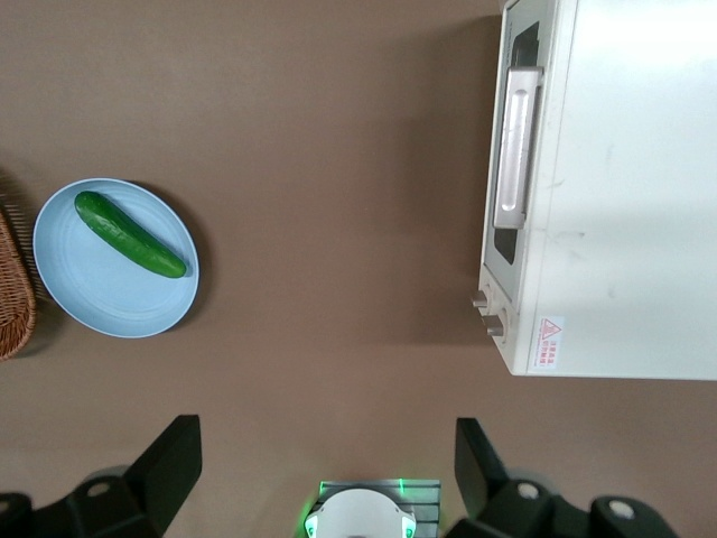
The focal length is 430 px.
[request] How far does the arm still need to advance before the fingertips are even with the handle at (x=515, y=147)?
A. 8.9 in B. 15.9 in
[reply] A
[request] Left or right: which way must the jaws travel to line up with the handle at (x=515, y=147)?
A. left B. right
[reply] B
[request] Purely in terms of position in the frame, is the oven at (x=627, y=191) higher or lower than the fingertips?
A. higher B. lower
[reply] A
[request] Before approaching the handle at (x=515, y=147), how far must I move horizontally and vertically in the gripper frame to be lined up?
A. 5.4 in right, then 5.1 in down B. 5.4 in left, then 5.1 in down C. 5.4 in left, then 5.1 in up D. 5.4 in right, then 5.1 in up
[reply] D
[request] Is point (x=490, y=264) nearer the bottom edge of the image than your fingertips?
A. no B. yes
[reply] A
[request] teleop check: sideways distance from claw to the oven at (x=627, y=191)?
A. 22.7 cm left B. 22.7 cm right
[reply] B
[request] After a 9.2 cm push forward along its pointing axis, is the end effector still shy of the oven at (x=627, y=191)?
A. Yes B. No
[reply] A
